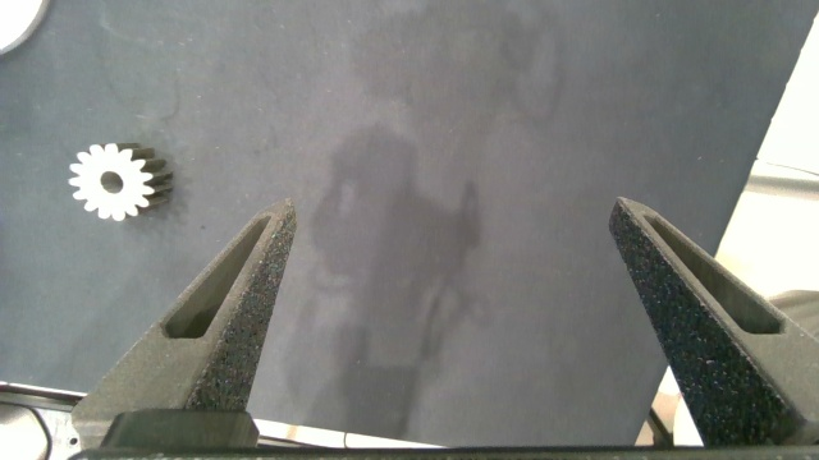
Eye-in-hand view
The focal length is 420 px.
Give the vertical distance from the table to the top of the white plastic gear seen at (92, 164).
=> approximately 1.3 inches
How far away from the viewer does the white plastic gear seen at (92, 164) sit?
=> approximately 10.5 inches
